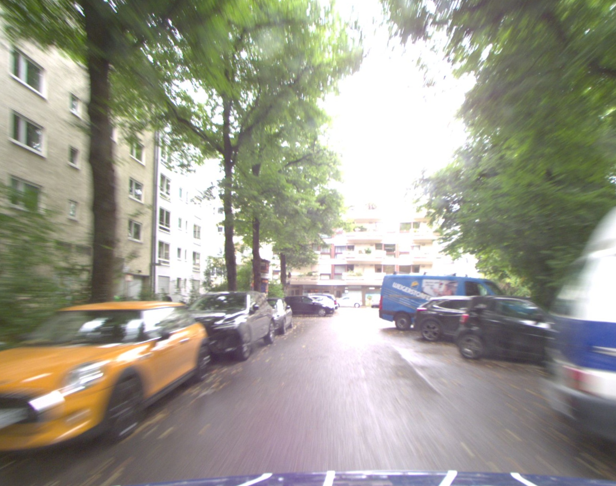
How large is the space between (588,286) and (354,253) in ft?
140

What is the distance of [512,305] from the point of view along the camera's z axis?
301 inches

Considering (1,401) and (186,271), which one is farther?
(186,271)

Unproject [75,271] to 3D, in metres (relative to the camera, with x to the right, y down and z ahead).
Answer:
(-8.13, 1.06, 13.23)

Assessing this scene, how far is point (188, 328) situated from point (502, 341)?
6520 millimetres

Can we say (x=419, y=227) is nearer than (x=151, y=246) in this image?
No

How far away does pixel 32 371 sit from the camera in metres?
3.70

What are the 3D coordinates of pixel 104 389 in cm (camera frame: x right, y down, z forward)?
(-200, 145, 353)

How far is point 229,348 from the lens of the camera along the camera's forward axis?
7514 millimetres

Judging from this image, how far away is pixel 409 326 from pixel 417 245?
3371cm

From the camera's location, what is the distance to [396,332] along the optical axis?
45.7 feet

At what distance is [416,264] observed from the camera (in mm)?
50422

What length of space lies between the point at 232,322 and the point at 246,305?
4.81ft

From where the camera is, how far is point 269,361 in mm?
8650

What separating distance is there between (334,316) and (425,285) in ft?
38.7

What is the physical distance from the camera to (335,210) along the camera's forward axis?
26.4 m

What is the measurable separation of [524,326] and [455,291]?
5.60 meters

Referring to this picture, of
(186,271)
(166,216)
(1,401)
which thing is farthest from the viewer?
(186,271)

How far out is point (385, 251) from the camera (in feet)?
148

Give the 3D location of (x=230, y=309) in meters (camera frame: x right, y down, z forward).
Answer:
(-2.34, 2.05, 10.96)

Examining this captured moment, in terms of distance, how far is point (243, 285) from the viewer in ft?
99.6

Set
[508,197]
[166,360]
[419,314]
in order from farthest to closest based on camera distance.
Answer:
[508,197], [419,314], [166,360]

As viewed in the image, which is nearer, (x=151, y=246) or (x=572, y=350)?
(x=572, y=350)
